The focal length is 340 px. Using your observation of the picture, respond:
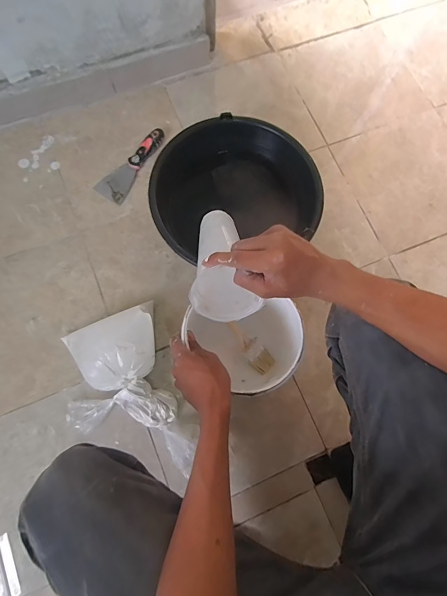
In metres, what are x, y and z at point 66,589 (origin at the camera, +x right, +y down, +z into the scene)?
(-0.153, 0.284, 0.329)

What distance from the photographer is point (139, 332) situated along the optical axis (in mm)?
613

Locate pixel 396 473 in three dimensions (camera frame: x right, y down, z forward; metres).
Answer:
(0.194, 0.197, 0.379)

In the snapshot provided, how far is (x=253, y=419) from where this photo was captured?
2.093 feet

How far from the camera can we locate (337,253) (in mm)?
728

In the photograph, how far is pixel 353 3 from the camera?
883 mm

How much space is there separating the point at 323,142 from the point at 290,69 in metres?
0.217

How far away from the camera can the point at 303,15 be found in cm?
87.0

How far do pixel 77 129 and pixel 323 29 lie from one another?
0.669m

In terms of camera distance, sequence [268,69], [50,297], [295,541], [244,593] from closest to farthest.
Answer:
1. [244,593]
2. [295,541]
3. [50,297]
4. [268,69]

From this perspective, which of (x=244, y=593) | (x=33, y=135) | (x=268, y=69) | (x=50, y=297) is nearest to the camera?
(x=244, y=593)

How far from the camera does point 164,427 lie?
2.018ft

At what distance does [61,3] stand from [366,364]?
799mm

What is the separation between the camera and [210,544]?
31.6 cm

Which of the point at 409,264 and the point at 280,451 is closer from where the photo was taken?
the point at 280,451

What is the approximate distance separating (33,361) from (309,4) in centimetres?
108.3

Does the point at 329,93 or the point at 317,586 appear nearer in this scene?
the point at 317,586

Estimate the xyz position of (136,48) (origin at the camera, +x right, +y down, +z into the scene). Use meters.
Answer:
(-0.187, -0.537, 0.727)

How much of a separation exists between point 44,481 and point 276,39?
102.3 cm

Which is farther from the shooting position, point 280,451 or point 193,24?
point 193,24

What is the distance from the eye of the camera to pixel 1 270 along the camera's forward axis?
2.220ft

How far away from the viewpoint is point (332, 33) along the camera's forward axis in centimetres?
86.2

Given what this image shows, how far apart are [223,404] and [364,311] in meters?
0.205
